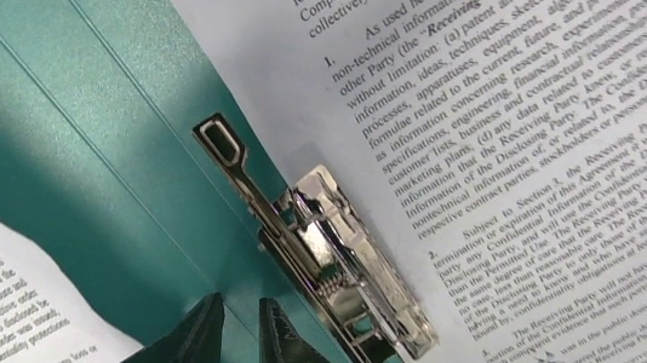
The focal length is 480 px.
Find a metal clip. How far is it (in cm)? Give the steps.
Location: (314, 232)
Edges: (287, 271), (361, 221)
Apparent span = √((361 − 287)² + (271 − 221)²) = 89 px
Real span ≈ 2.6 cm
Distance = focal length × real span ÷ apparent span = 480 × 2.6 ÷ 89 = 14.0 cm
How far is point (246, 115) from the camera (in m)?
0.133
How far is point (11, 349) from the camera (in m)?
0.156
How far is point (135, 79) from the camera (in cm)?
12.6
